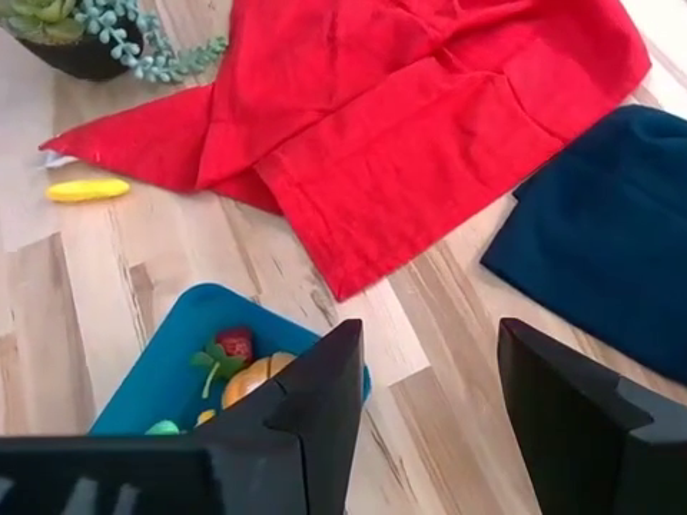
### Which way, up or down in its own camera frame, should the end effector shift to point directly at the small red strawberry?
down

### Along the gripper's forward direction, how far do the fingertips have left to the small red strawberry? Measure in millimetres. Digits only.
169

### Check whether the small red strawberry lies right of the TCP.
no

